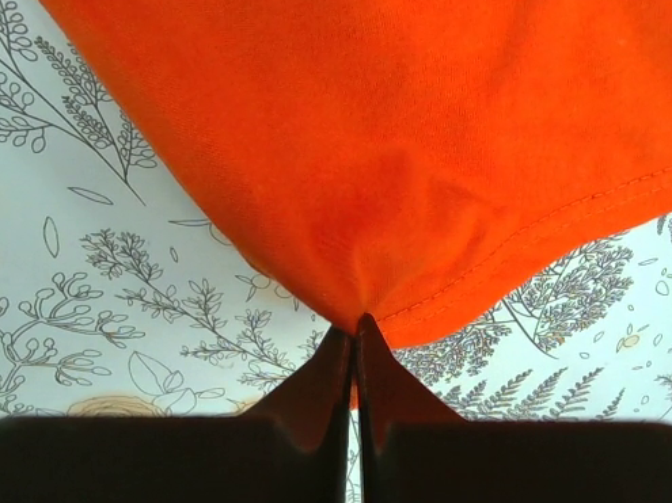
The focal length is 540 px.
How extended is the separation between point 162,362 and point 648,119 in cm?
17.4

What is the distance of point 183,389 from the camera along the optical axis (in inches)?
7.87

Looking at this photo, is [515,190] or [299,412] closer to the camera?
[299,412]

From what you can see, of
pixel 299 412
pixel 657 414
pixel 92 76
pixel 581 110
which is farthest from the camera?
pixel 657 414

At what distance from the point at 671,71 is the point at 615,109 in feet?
0.06

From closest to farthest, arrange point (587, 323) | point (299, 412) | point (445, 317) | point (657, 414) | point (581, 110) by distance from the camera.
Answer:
point (299, 412)
point (581, 110)
point (445, 317)
point (587, 323)
point (657, 414)

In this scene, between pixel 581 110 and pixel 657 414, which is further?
pixel 657 414

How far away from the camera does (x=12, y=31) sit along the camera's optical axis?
11.5 centimetres

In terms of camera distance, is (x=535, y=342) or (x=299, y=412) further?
(x=535, y=342)

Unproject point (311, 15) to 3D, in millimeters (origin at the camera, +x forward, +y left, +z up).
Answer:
(121, 5, 53)

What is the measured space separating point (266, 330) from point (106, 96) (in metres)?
0.09

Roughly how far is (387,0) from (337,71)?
0.02 m

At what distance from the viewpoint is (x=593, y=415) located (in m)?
0.27

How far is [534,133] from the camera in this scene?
148 millimetres

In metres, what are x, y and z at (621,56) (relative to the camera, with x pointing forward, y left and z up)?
(0.138, -0.076, 0.052)

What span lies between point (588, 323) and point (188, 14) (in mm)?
186

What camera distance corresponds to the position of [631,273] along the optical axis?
198 mm

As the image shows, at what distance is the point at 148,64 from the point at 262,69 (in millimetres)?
26

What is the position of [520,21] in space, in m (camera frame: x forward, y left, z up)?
(0.127, -0.045, 0.056)

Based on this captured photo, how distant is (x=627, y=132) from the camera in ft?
0.50

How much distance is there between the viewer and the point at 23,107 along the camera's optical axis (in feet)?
0.41

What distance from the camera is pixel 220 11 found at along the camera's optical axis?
11.8 centimetres

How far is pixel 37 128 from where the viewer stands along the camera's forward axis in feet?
0.42
